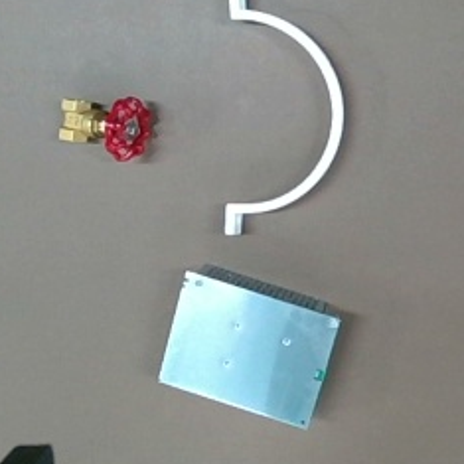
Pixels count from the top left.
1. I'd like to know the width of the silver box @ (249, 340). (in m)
About 0.13 meters.
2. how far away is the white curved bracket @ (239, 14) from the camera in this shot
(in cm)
About 60 centimeters.
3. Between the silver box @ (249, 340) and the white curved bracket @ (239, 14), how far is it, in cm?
About 26 centimeters.
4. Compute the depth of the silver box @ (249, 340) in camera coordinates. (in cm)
About 62 centimeters.
